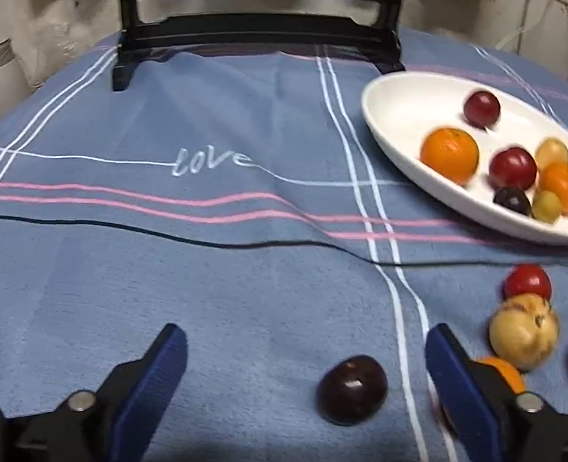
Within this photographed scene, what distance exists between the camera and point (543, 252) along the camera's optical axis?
213 millimetres

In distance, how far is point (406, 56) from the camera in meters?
0.472

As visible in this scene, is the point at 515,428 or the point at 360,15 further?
the point at 360,15

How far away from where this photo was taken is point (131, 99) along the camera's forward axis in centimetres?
34.2

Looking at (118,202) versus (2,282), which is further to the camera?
(118,202)

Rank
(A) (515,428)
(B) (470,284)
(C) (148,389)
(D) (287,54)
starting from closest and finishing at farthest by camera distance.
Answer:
(A) (515,428) → (C) (148,389) → (B) (470,284) → (D) (287,54)

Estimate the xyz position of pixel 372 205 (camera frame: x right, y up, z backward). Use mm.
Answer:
(59, 17, -243)

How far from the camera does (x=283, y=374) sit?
0.513ft

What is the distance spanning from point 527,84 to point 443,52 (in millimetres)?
145

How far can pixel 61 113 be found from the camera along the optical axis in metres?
0.313

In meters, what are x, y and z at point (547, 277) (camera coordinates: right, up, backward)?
(0.153, -0.028, -0.174)

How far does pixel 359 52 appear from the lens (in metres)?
0.490

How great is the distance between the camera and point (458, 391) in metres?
0.081

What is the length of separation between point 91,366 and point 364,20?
1.145 m

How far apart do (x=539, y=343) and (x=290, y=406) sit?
12.3 centimetres

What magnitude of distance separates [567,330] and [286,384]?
0.576ft

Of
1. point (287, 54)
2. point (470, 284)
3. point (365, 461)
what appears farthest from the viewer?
point (287, 54)

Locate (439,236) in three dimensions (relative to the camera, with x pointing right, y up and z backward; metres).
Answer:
(0.099, -0.003, -0.221)

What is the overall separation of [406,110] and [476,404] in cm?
31.0

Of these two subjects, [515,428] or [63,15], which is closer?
[515,428]

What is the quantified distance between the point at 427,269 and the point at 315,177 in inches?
4.08

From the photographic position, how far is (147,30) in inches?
15.88

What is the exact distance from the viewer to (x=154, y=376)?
0.282 ft
